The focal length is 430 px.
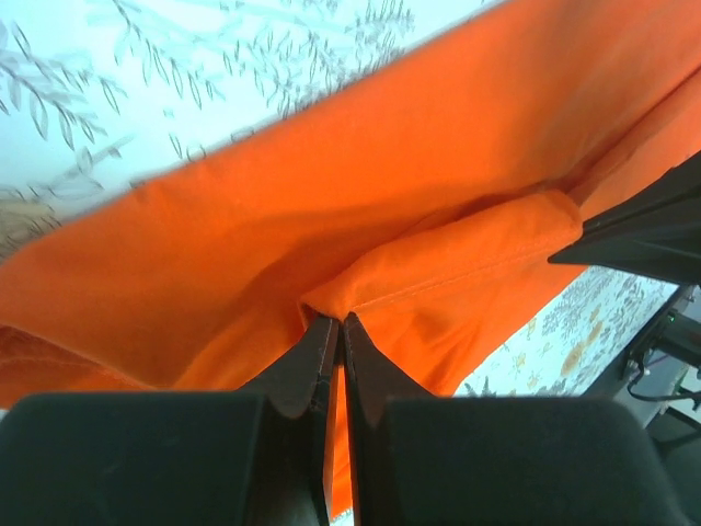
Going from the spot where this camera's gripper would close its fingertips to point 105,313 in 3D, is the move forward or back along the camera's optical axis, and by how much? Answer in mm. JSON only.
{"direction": "back", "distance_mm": 20}

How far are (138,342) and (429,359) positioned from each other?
0.16m

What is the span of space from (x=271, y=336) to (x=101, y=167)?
0.269ft

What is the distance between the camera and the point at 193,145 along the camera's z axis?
132 mm

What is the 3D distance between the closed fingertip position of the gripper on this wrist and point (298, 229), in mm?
38

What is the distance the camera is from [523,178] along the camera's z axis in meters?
0.24

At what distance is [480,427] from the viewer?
3.2 cm

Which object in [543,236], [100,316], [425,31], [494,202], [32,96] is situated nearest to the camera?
[32,96]

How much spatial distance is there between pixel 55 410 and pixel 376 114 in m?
0.15

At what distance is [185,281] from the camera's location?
142mm

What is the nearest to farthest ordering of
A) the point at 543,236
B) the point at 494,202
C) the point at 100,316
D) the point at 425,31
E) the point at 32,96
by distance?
1. the point at 32,96
2. the point at 100,316
3. the point at 425,31
4. the point at 543,236
5. the point at 494,202

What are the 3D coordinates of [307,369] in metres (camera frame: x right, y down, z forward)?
(-0.007, 0.022, 0.091)

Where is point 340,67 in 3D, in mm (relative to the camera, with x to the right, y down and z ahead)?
(-1, -71, 152)

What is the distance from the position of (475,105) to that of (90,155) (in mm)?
158

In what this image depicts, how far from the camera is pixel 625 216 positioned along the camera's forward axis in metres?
0.20

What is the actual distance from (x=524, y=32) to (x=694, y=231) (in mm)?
124

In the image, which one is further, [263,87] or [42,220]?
[263,87]

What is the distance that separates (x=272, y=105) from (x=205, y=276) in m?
0.06

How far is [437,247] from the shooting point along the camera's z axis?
0.18 m

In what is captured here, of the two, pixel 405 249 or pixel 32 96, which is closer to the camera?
pixel 32 96

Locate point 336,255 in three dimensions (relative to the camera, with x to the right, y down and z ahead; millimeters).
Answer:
(-2, -5, 176)

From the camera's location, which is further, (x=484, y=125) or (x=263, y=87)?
(x=484, y=125)

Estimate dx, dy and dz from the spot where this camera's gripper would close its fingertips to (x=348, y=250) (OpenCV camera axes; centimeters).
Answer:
(0.4, -2.5, 3.0)

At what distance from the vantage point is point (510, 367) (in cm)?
35.5

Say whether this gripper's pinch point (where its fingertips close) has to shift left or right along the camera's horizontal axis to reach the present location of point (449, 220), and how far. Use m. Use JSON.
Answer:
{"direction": "right", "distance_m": 0.055}

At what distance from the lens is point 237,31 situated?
0.415 ft

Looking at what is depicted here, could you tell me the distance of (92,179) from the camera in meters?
0.12
